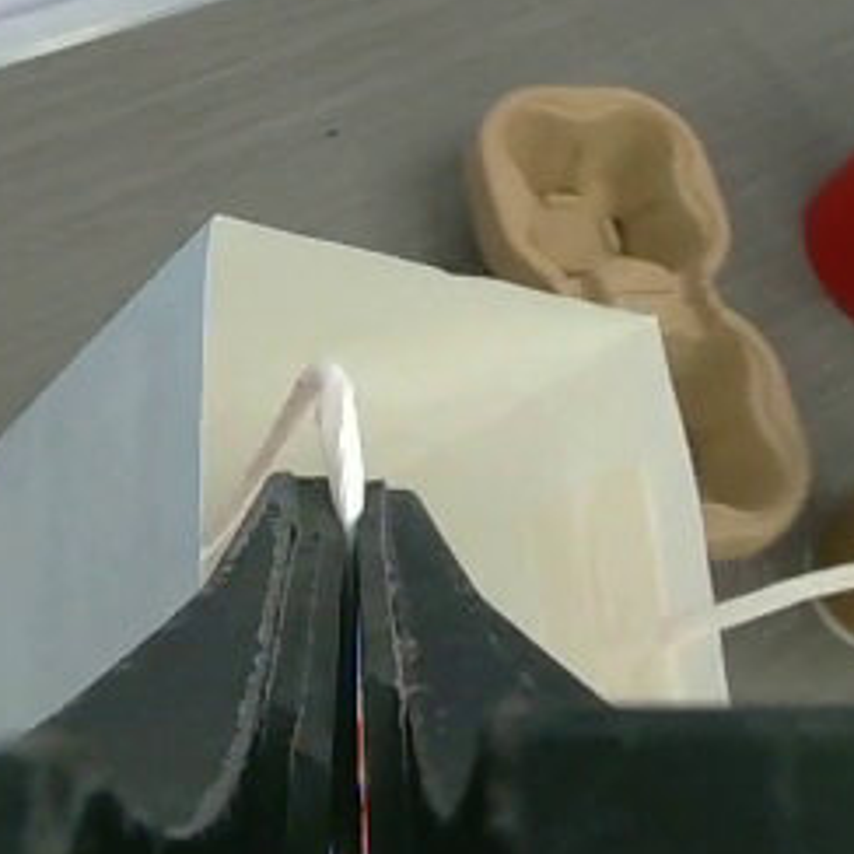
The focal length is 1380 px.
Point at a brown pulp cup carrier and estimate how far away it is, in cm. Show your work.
Position in the image: (593, 187)
Endpoints: (508, 94), (809, 481)
Size in pixels = √((809 − 508)² + (481 − 94)²) = 490 px
Actual size ≈ 20.4 cm
Depth = focal length × actual size ÷ size in pixels = 1380 × 20.4 ÷ 490 = 57.5 cm
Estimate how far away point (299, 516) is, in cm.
13.0
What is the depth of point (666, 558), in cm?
28.0
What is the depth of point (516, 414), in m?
0.295
